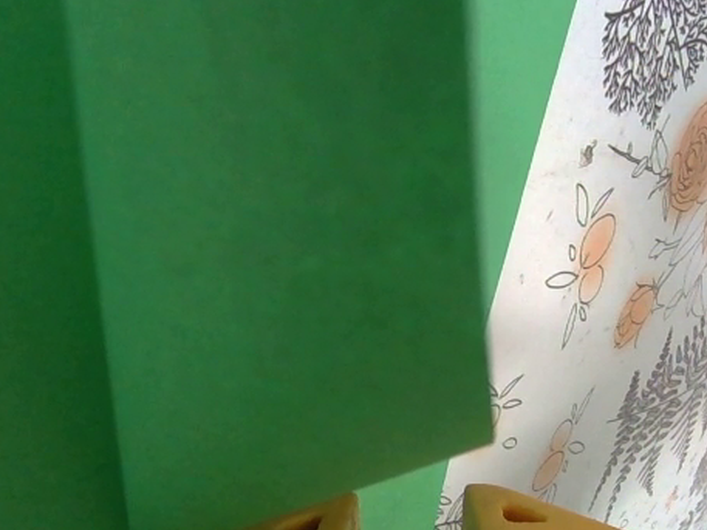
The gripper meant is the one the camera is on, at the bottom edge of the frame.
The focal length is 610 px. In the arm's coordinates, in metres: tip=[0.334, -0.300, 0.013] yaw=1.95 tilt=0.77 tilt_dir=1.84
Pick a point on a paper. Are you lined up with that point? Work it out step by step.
Paper: at (249, 200)
Spot straight below the gripper: (378, 493)
Gap right in the picture ≈ -0.016 m
Gap up in the picture ≈ 0.056 m
Picture right, in the arm's axes = (cos(yaw), sin(yaw)) = (cos(1.95), sin(1.95)) = (-0.370, 0.929)
Picture up, in the arm's axes = (-sin(yaw), cos(yaw)) = (-0.929, -0.370)
Move = gap right × picture right + gap up × picture up = -0.016 × (-0.370, 0.929) + 0.056 × (-0.929, -0.370) = (-0.046, -0.036) m
Target = tip + move = (0.334, -0.300) + (-0.046, -0.036) = (0.288, -0.336) m
Length of the move = √((-0.046)² + (-0.036)²) = 0.058 m
Lined up (within 0.02 m)? 0.058 ≥ 0.02, so no
